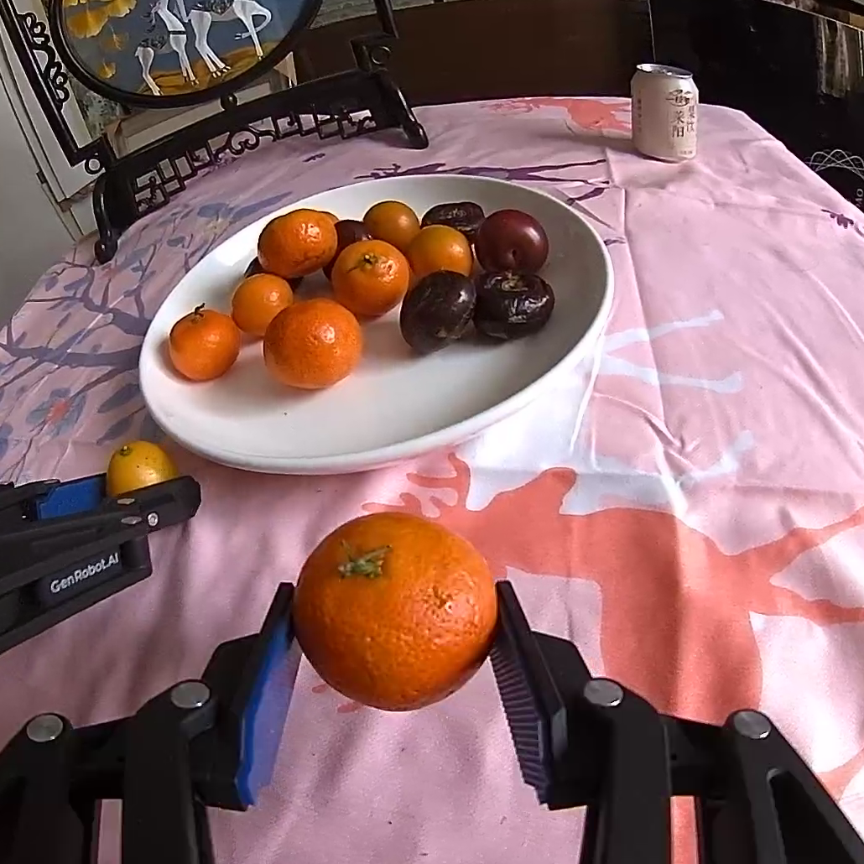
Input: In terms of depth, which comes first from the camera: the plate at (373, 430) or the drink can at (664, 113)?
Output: plate
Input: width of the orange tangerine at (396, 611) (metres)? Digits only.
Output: 0.043
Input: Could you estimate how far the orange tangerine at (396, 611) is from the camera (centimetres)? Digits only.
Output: 9.5
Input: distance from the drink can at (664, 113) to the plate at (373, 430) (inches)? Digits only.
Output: 15.7
